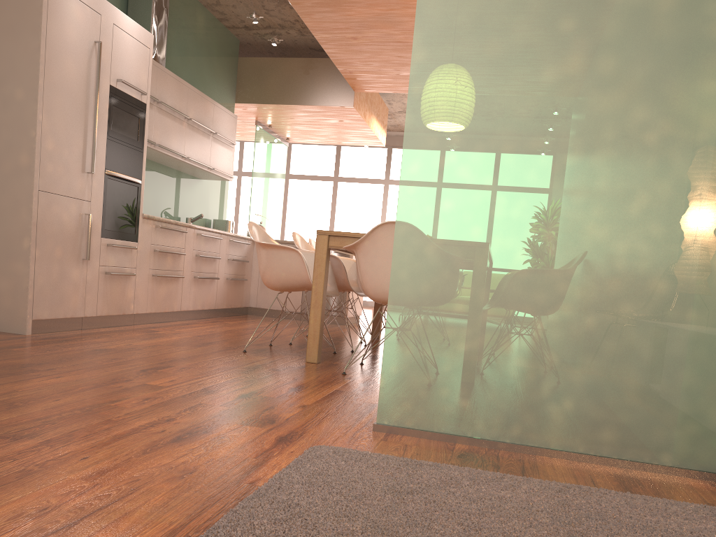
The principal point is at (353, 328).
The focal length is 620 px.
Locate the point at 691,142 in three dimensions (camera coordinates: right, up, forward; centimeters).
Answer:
(106, 58, 194)

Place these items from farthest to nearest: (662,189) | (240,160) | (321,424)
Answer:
(240,160)
(321,424)
(662,189)

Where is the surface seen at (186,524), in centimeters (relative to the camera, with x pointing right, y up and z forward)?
(-35, -41, 129)

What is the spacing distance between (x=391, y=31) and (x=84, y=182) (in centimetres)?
309

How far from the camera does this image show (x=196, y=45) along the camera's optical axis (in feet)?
22.3

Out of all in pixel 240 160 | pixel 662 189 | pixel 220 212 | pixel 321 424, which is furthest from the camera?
pixel 240 160

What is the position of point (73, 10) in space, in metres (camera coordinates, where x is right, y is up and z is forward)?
(-1.79, 2.03, 3.94)

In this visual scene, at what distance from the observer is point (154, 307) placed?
17.2 feet

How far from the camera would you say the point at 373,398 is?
2.83 metres

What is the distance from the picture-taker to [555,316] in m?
2.07

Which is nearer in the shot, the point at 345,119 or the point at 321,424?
the point at 321,424

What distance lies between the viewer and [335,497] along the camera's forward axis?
1.46 meters

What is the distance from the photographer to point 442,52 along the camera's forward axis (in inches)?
82.7

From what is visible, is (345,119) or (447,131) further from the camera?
(345,119)

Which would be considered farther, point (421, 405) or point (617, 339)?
point (421, 405)

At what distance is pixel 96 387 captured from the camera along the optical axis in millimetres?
2522

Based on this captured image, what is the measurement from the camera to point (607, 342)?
80.1 inches

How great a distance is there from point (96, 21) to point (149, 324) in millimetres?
2259

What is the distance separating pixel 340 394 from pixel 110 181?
2731 millimetres

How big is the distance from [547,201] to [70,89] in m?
3.34

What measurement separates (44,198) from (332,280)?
6.29 feet

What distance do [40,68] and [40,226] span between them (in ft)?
3.10

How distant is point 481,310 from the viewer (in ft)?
6.96
